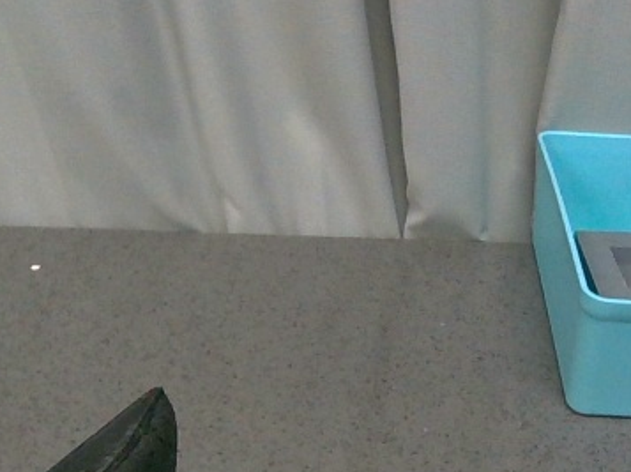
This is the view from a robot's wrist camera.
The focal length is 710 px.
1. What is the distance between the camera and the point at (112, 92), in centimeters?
about 61.5 centimeters
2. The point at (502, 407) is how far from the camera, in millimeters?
about 459 millimeters
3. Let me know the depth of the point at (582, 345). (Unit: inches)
about 16.6 inches
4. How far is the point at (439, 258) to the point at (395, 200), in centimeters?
about 6.5 centimeters
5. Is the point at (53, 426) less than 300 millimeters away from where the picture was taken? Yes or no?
no
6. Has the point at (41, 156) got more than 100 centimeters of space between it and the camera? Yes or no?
no
